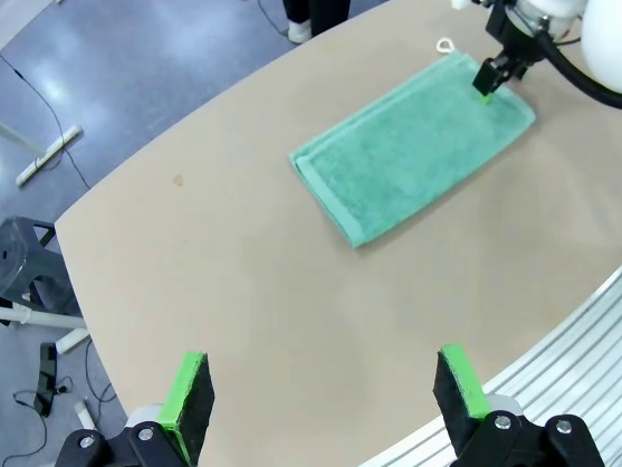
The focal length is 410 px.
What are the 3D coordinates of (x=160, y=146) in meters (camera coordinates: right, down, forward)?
(-0.257, -0.148, 0.649)

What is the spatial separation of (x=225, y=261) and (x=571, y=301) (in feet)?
1.624

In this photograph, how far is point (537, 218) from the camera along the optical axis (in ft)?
1.684

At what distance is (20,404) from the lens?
1.487 m

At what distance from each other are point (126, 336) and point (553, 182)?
68.5cm

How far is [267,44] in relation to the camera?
5.804 ft

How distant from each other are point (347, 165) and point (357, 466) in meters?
0.417

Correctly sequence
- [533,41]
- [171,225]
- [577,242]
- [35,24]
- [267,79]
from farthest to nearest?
[35,24]
[267,79]
[171,225]
[577,242]
[533,41]

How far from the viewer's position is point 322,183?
1.899 ft

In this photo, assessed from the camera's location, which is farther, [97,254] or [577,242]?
[97,254]

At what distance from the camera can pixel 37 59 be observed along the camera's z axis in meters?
2.126

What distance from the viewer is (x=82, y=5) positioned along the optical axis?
2208 millimetres

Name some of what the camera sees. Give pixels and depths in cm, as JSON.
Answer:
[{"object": "towel", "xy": [414, 152], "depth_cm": 56.9}]

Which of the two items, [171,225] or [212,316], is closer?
[212,316]

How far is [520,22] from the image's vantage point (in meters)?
0.398

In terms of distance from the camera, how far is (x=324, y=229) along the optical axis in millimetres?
561

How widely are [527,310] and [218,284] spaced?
1.414ft

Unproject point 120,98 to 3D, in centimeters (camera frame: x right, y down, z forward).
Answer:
(-98.0, -69.4, 184.6)
